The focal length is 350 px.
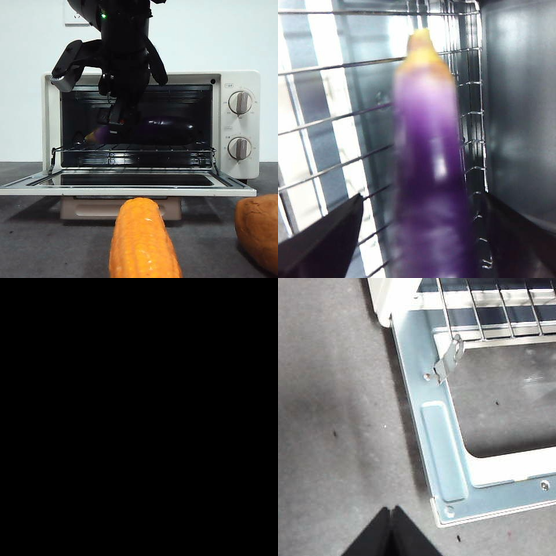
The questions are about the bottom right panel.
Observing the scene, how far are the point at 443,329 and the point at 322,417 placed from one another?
0.12 m

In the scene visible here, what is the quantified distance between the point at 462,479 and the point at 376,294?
0.16 meters

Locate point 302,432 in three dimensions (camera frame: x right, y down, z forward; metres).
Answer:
(-0.088, 0.011, 0.269)

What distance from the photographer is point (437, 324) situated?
0.29m

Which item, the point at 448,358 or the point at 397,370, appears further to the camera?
the point at 397,370

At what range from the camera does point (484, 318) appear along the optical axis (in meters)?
0.31

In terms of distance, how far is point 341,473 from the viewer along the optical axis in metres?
0.27

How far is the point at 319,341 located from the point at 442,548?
19.5 cm

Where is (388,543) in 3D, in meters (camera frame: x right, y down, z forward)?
(-0.008, 0.037, 0.102)

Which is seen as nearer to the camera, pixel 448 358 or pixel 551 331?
pixel 448 358

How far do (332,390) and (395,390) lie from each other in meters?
0.05

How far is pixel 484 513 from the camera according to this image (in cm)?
24.0

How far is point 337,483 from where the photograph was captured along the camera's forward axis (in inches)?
10.34

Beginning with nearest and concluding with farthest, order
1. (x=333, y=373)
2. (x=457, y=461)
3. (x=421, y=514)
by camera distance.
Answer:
(x=457, y=461)
(x=421, y=514)
(x=333, y=373)

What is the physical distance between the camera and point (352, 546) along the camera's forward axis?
0.301ft

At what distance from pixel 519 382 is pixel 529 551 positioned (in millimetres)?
150

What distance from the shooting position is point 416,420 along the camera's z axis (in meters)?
0.25

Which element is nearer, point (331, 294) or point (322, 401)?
point (322, 401)

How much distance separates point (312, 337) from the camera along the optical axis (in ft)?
0.98

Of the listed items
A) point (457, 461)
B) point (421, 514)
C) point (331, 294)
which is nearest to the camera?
point (457, 461)

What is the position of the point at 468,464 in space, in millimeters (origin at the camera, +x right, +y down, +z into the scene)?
(36, 34, 251)

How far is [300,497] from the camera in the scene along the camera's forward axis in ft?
0.83

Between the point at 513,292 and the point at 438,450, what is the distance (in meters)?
0.15
